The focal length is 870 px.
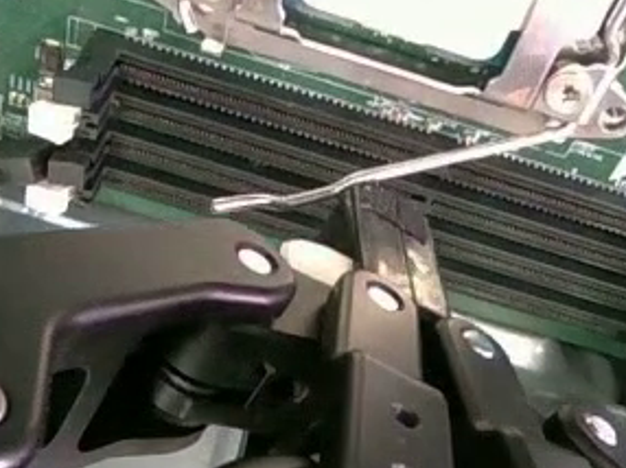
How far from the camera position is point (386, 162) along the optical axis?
185mm

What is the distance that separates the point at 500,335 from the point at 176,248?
12.7 cm

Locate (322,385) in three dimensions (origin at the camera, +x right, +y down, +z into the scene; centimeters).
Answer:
(0.1, 1.8, 10.2)

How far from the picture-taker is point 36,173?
18.0 centimetres

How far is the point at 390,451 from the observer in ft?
0.282

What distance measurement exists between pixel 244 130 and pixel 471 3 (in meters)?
0.054

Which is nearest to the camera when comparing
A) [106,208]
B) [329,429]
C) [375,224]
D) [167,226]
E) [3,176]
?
[329,429]

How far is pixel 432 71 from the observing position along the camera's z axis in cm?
17.0

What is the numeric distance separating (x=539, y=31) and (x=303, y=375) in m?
0.080

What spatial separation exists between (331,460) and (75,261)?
0.119 ft

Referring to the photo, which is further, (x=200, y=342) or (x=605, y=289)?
(x=605, y=289)

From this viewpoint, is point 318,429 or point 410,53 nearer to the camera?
point 318,429

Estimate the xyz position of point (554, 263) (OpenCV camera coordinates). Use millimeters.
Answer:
(54, 7, 195)

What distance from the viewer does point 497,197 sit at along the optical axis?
189 millimetres

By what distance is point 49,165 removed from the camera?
180 millimetres

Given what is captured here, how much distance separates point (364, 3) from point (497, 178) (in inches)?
1.94

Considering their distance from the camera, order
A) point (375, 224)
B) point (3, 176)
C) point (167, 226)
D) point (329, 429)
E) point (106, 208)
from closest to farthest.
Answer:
point (329, 429) → point (167, 226) → point (375, 224) → point (3, 176) → point (106, 208)

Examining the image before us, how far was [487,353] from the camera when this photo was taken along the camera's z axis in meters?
0.126

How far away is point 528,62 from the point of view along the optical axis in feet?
0.525

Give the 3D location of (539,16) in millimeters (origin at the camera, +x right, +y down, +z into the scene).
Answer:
(39, -38, 154)

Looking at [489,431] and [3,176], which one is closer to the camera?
[489,431]

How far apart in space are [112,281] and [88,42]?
92 millimetres

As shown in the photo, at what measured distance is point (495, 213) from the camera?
188mm
